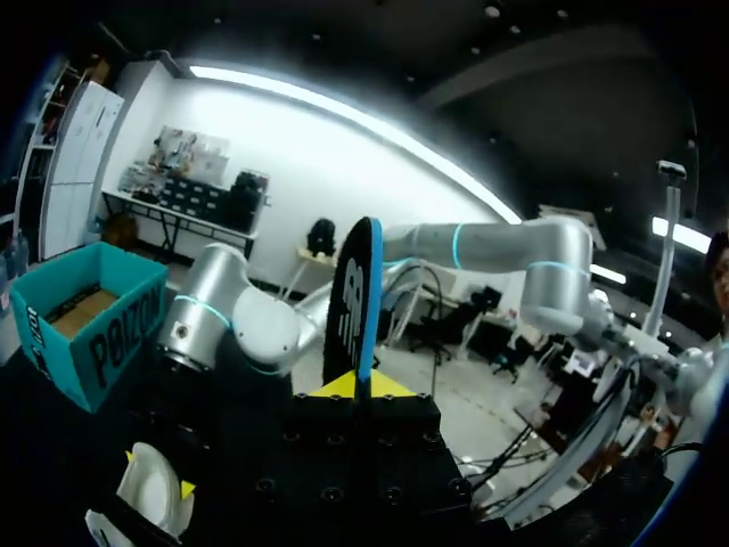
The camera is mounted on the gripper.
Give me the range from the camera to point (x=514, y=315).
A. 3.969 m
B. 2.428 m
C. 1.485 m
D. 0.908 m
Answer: A
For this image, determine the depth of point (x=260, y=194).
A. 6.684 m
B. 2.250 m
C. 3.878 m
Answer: B
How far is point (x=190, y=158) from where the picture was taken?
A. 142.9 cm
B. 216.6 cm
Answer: B
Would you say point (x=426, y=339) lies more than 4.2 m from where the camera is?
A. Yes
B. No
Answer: B
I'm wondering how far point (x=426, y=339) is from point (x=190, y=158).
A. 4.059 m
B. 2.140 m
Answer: A
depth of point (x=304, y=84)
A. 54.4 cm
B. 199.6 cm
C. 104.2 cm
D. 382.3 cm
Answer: B
